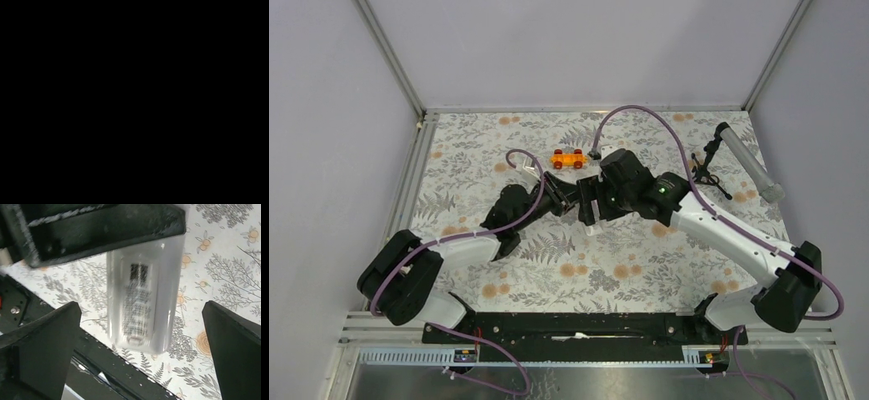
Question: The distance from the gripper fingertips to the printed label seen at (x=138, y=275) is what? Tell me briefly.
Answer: My estimate: 2.1 centimeters.

